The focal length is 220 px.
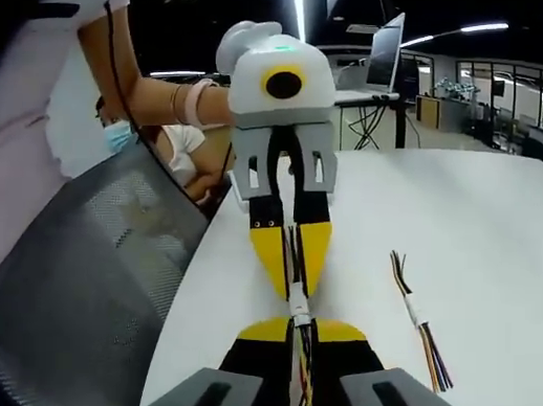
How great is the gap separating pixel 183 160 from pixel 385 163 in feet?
1.903

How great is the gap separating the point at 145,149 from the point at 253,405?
0.344 m

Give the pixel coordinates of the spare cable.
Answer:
(416, 323)

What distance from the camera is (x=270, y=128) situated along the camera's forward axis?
0.170 meters

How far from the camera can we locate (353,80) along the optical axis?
14.524 feet

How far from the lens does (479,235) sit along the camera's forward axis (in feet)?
0.640

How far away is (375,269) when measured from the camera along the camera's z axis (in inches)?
8.08

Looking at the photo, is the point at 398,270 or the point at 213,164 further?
the point at 213,164

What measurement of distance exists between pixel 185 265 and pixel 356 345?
0.871 feet

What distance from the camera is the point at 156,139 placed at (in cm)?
63.4

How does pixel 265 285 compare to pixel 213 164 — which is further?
pixel 213 164

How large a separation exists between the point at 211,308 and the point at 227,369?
0.524ft

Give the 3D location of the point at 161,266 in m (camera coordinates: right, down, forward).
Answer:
(-0.142, 0.077, 0.248)

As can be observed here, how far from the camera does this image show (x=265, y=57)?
11.7 cm

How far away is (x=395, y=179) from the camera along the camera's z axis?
1.221 ft

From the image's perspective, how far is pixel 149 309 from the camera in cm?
20.4

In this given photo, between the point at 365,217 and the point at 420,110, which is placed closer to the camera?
the point at 365,217

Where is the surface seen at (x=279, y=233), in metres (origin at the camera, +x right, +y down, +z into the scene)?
(0.005, 0.020, 0.140)
